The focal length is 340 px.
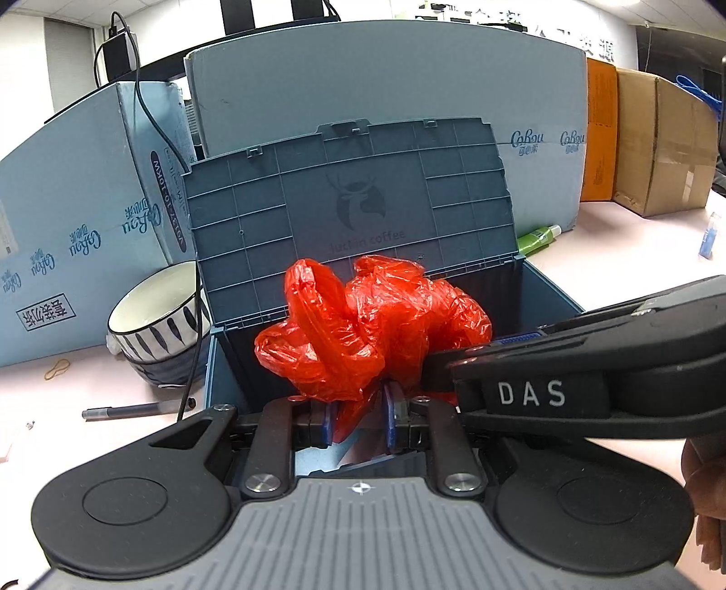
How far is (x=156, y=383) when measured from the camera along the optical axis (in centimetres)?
26.0

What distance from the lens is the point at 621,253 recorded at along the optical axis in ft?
1.254

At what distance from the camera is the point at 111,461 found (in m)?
0.055

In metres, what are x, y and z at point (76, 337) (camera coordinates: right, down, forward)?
(-0.386, 0.045, 0.338)

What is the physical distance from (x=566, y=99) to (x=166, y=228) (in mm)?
501

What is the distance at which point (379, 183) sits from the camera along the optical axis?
19.9 centimetres

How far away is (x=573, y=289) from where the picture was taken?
13.14 inches

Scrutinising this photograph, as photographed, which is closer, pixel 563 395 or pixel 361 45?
pixel 563 395

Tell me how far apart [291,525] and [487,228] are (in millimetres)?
212

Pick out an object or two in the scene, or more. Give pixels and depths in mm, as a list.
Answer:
- crumpled red bag (372,327): 138 mm

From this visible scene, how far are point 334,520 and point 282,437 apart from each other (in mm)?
36

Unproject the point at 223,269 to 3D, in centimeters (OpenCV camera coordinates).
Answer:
(-8.2, -2.1, 19.0)

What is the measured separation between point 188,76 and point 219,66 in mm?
30

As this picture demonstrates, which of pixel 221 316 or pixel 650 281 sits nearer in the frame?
pixel 221 316

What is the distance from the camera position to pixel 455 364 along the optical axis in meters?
0.096

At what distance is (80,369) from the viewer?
1.036ft

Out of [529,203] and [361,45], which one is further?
[529,203]

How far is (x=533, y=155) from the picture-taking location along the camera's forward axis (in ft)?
1.156
